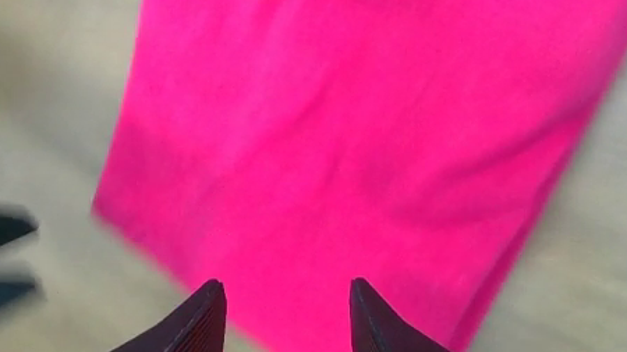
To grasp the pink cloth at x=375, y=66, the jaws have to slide right.
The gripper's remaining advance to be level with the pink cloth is 0.110m.
